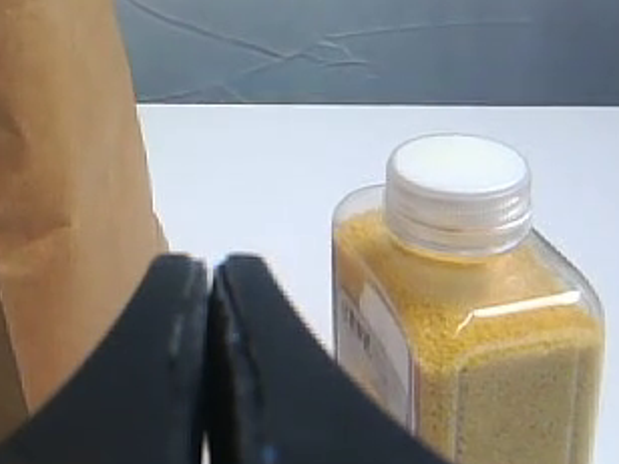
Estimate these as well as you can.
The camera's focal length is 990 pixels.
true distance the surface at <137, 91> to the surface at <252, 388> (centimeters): 95
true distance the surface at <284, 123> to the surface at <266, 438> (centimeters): 62
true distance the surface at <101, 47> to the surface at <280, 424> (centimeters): 28
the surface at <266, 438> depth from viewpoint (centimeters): 8
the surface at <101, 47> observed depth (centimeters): 34
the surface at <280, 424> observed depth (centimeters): 8
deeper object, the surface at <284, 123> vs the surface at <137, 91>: surface at <137, 91>
